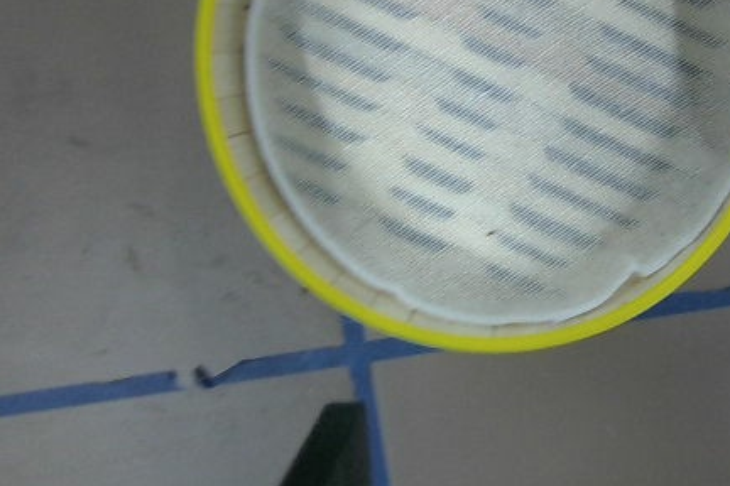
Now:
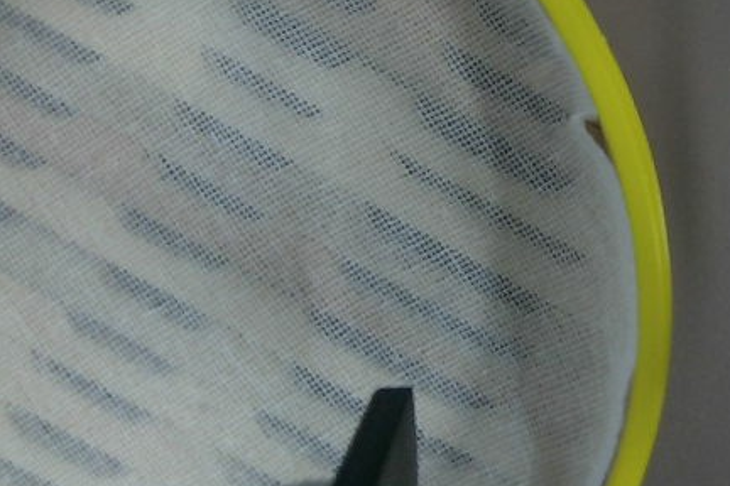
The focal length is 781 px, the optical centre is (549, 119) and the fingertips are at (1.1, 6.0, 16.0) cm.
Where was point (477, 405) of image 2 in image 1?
[670, 131]
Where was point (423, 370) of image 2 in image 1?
[638, 114]
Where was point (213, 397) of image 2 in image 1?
[521, 139]
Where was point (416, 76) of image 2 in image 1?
out of view
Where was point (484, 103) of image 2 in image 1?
out of view
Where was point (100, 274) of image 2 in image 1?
[453, 75]
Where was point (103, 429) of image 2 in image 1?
[459, 164]
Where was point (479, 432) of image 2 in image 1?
[672, 146]
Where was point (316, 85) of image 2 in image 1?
out of view
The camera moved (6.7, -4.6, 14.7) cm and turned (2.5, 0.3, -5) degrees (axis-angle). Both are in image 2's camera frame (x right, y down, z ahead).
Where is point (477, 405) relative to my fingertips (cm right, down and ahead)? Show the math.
Match in image 1: (670, 131)
Lens distortion: small
Without the rotation = (670, 131) rotated by (-2.5, -0.3, 5) degrees = (663, 175)
Disparity in y = 175 - 405 = -230 px
Pixels from centre = 175 - 119 = 56 px
Depth = (focal length * move down - pixels from centre * move ahead) / disparity = (781 * (-4.6) - 56 * 14.7) / (-230) = (-3592.6 - 823.2) / (-230) = -4415.8 / (-230) = 19.2 cm
Right of the camera = (x - centre x) * depth / focal length = (477 - 549) * 19.2 / 781 = -1.8 cm
Down from the camera = (y - centre y) * depth / focal length = (405 - 119) * 19.2 / 781 = 7.0 cm
From the fingertips = (right, down, depth) - fingertips = (-1.8, 7.0, 19.2) - (1.1, 6.0, 16.0) = (-2.9, 1.0, 3.2) cm
Would the fingertips close on that exact spot? no
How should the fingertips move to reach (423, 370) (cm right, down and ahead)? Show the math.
Match in image 1: (638, 114)
Lens distortion: small
Without the rotation = (638, 114) rotated by (-2.5, -0.3, 5) degrees = (633, 156)
Disparity in y = 156 - 370 = -214 px
Pixels from centre = 156 - 119 = 37 px
Depth = (focal length * move down - pixels from centre * move ahead) / disparity = (781 * (-4.6) - 37 * 14.7) / (-214) = (-3592.6 - 543.9) / (-214) = -4136.5 / (-214) = 19.3 cm
Right of the camera = (x - centre x) * depth / focal length = (423 - 549) * 19.3 / 781 = -3.1 cm
Down from the camera = (y - centre y) * depth / focal length = (370 - 119) * 19.3 / 781 = 6.2 cm
From the fingertips = (right, down, depth) - fingertips = (-3.1, 6.2, 19.3) - (1.1, 6.0, 16.0) = (-4.2, 0.2, 3.3) cm
Would the fingertips close on that exact spot? no
